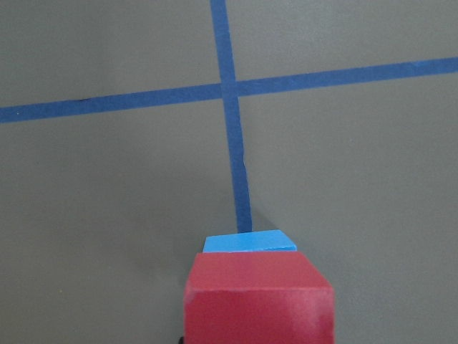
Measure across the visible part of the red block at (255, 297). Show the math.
Real span ≈ 4.9 cm
Opposite edges: (184, 297), (333, 297)
Span in pixels = 333 − 184 = 149 px
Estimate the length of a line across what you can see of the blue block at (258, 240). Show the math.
Real span ≈ 5.0 cm
Opposite edges: (205, 242), (289, 239)
Span in pixels = √((289 − 205)² + (242 − 239)²) = 84 px
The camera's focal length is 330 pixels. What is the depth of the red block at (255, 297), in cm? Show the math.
Distance from the camera = focal length × real span ÷ span in pixels = 330 × 4.9 ÷ 149 = 10.9 cm
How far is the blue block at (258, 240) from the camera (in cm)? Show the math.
Distance from the camera = focal length × real span ÷ span in pixels = 330 × 5.0 ÷ 84 = 19.6 cm
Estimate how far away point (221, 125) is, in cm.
21.5
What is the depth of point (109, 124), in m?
0.21
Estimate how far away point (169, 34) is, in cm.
21.4
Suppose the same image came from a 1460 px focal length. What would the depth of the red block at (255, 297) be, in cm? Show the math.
Distance from the camera = focal length × real span ÷ span in pixels = 1460 × 4.9 ÷ 149 = 48.0 cm
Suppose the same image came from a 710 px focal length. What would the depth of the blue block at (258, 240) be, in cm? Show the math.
Distance from the camera = focal length × real span ÷ span in pixels = 710 × 5.0 ÷ 84 = 42.3 cm
